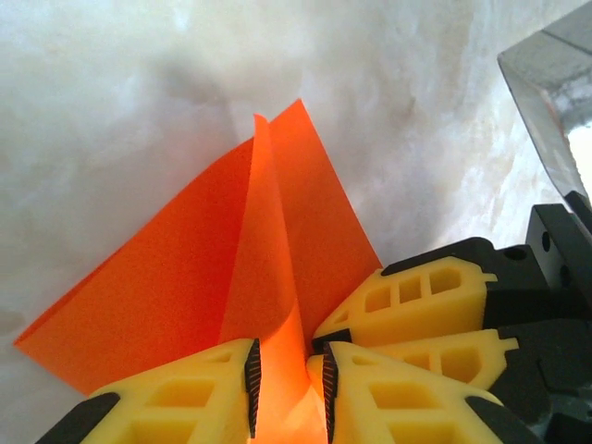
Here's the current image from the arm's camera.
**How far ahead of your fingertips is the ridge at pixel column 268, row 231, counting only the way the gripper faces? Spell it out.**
Three centimetres.

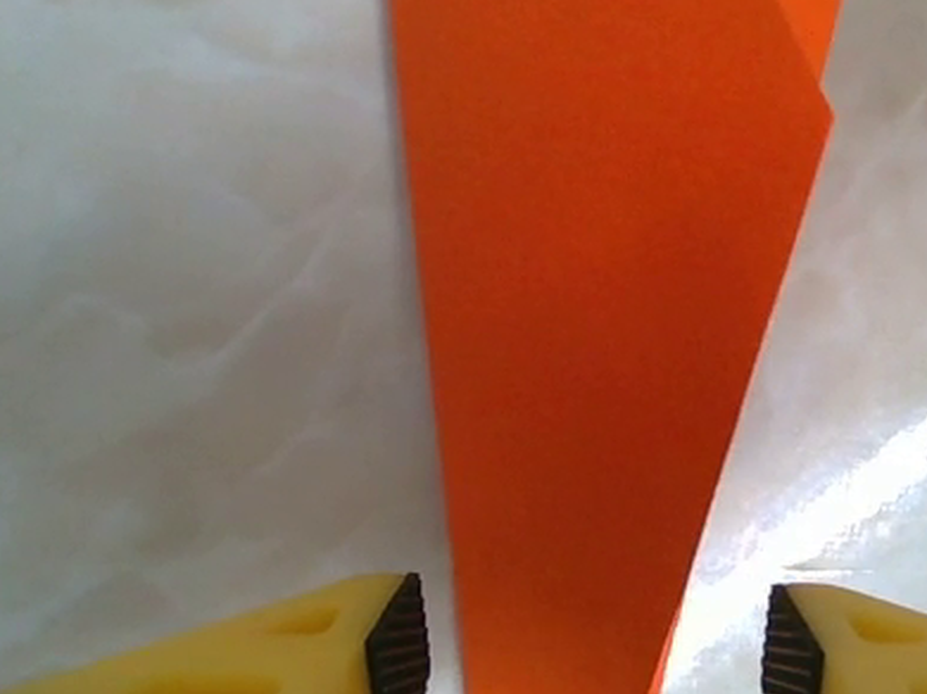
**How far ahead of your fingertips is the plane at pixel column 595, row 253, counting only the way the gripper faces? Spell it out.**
Four centimetres.

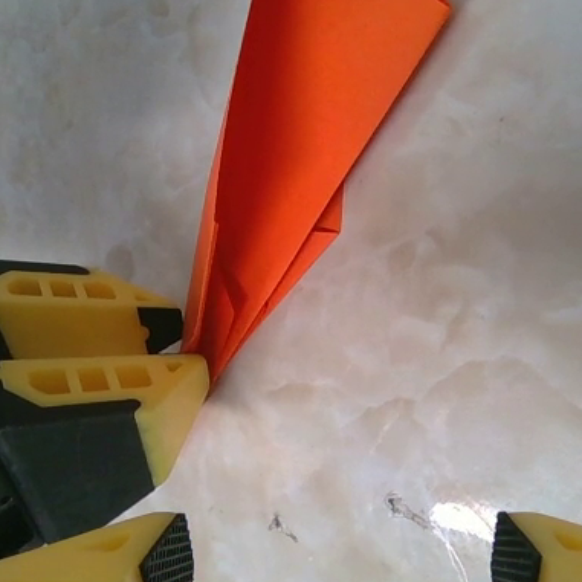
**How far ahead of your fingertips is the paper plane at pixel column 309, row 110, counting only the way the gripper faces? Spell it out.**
Ten centimetres.

